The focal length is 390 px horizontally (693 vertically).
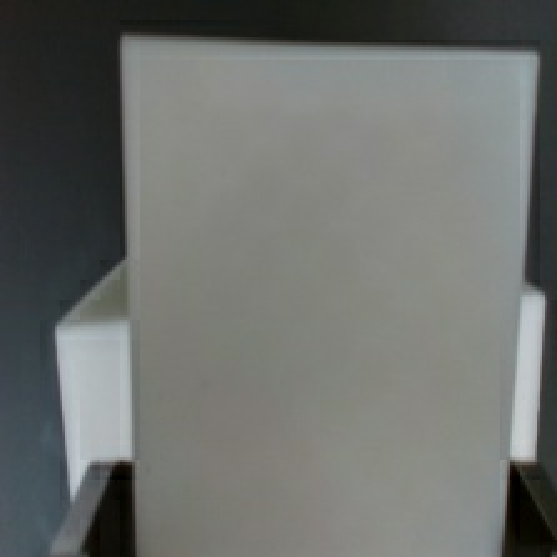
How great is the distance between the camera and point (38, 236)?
0.746ft

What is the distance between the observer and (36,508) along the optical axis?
9.69 inches

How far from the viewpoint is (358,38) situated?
0.22 meters

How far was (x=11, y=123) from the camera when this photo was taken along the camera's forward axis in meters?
0.22

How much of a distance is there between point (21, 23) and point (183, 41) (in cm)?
8.8

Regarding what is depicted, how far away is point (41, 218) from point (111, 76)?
0.202ft

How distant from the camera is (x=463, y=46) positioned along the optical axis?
0.22 meters

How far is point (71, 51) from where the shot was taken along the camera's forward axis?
0.22 m

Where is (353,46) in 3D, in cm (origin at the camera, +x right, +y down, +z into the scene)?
(4.1, -7.2, 21.7)

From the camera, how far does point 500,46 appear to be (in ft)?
0.71

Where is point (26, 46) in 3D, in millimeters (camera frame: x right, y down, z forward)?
(-137, -71, 216)

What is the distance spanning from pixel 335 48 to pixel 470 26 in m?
0.07

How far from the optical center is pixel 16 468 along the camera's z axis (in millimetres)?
243

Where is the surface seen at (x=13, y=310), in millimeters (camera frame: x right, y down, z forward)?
(-154, 11, 232)

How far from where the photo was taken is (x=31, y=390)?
0.24 meters

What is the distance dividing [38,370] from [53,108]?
0.09 m

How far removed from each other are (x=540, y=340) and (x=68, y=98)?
0.926 feet
